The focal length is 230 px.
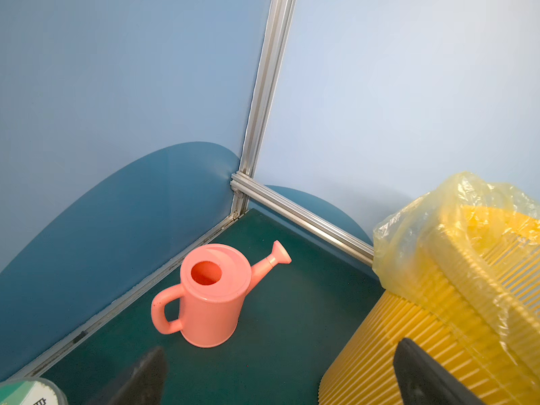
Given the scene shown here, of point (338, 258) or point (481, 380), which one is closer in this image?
point (481, 380)

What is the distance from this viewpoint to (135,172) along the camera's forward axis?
1.063 feet

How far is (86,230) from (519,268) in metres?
0.526

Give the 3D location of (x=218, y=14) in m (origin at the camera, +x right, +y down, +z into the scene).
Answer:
(-0.071, -0.243, 0.340)

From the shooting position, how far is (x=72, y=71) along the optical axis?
0.225 meters

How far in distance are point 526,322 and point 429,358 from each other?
86mm

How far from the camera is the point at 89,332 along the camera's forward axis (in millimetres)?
334

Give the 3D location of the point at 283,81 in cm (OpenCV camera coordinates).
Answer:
(2.7, -22.3, 47.3)

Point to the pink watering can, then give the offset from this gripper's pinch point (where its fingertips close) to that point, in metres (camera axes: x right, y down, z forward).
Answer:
(211,298), offset (-0.073, 0.052, 0.183)

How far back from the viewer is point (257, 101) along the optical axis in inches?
19.17

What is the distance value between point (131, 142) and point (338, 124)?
35.5 cm

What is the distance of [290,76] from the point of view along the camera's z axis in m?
0.464

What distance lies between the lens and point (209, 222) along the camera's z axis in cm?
55.5

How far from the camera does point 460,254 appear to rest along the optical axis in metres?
0.144

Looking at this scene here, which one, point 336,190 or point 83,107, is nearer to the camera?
point 83,107

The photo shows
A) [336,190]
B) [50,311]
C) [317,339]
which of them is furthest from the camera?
[336,190]

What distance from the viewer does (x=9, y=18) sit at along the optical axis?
18.4 cm

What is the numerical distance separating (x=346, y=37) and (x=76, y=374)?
595 millimetres
